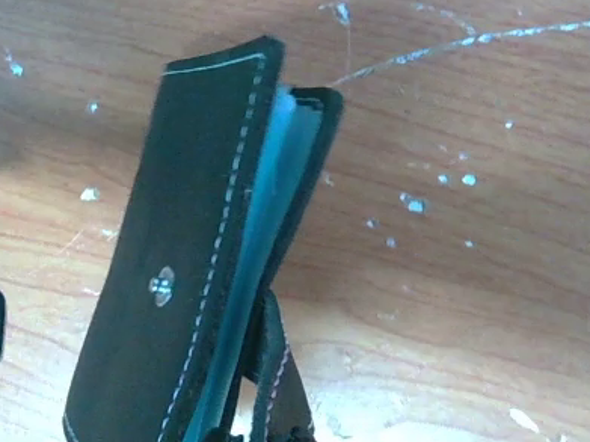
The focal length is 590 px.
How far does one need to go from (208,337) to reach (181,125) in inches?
2.11

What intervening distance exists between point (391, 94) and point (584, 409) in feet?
0.317

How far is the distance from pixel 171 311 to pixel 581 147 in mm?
111

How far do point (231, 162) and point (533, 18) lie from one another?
98 millimetres

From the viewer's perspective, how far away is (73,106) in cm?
18.4

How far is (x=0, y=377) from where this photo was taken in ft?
0.614

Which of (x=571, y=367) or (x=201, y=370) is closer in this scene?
(x=201, y=370)

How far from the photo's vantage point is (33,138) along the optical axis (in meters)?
0.186

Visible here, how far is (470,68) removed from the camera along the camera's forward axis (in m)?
0.161

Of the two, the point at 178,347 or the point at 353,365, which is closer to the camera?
the point at 178,347

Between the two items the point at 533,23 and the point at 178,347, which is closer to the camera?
the point at 178,347

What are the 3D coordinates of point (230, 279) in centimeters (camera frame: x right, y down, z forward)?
(-1.2, 1.1, 10.5)

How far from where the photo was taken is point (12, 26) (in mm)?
189

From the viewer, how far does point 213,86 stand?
0.124 m

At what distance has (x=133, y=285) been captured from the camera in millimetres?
140

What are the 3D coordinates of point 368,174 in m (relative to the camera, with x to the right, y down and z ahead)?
(0.020, -0.013, 0.166)

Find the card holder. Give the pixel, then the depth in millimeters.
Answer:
(166,344), 115 millimeters

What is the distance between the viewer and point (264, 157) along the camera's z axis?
0.107 m
